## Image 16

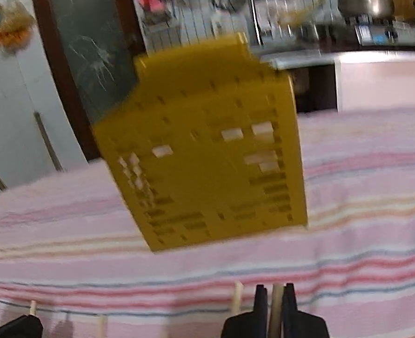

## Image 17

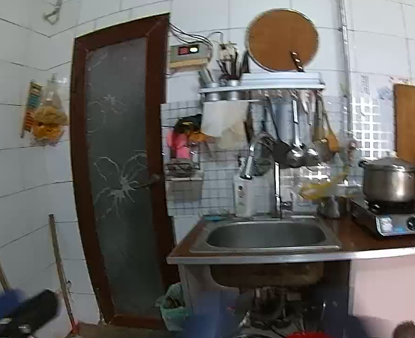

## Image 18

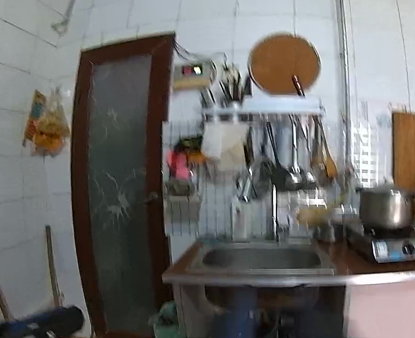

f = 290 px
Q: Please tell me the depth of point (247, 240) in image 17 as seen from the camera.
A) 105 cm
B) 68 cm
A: A)
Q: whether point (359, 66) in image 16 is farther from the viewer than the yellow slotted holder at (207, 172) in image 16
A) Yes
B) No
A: A)
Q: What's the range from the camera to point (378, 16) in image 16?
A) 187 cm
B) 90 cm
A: B)
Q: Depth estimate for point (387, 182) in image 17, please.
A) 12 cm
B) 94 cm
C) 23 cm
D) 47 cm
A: B)
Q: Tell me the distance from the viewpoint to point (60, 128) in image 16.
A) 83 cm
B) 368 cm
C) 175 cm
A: C)
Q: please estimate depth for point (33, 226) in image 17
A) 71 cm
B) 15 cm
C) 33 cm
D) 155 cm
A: D)
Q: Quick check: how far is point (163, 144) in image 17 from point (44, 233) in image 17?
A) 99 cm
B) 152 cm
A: A)
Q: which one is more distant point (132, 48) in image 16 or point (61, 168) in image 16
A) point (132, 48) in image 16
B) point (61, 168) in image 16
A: B)
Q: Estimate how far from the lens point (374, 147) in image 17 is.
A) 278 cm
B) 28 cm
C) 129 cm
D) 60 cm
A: C)
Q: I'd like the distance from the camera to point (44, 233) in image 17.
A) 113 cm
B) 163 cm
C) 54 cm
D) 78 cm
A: B)
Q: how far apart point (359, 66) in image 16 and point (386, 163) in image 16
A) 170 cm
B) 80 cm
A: B)
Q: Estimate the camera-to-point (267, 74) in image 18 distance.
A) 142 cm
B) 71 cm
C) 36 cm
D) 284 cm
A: A)
